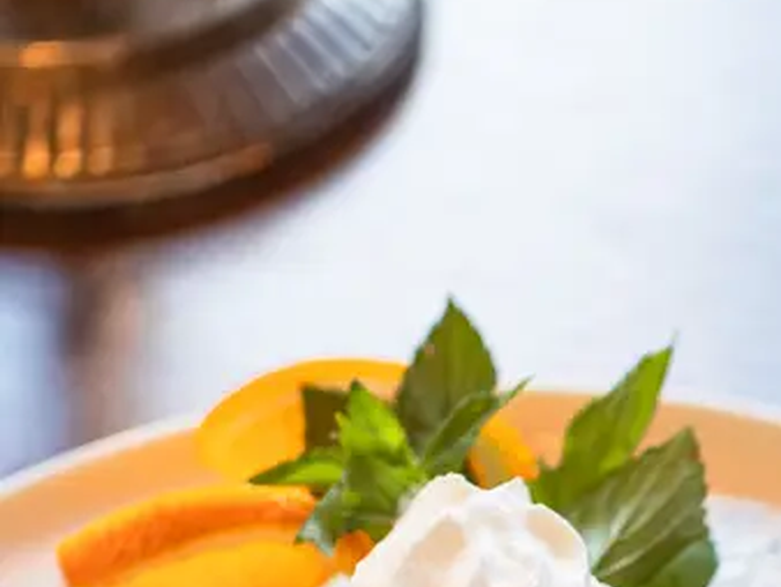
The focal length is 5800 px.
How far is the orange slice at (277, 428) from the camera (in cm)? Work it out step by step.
Opposite edges: (196, 430), (520, 432)
True size: about 4.6 cm
Size in the image = sqrt((520 - 196)^2 + (432 - 430)^2) = 324 px
Distance from the camera = focal length * true size / size in the image = 5800 * 4.6 / 324 = 82.3 cm
